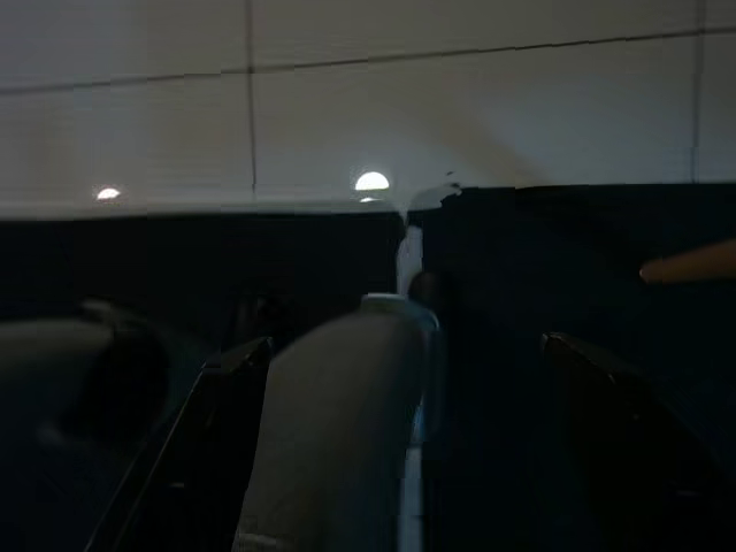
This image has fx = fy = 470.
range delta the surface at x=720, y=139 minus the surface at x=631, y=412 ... 49.9 cm
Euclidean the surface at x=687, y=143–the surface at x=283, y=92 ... 53.7 cm
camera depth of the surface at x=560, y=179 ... 60.2 cm
